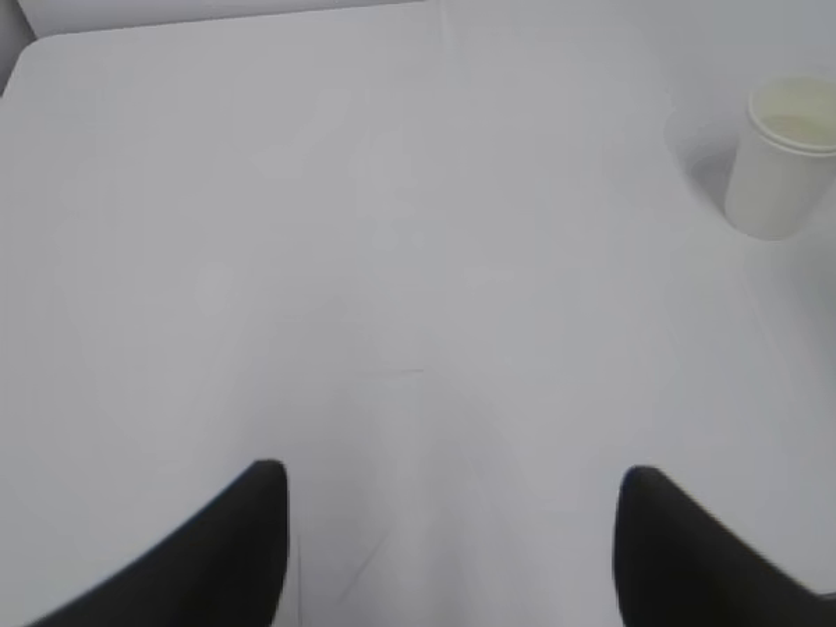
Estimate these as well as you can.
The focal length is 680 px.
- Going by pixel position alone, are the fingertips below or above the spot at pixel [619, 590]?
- above
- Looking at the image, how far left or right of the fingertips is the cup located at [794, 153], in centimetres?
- right 19.8 cm
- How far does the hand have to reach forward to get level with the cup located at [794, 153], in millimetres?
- 306 mm
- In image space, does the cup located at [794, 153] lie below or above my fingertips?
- above
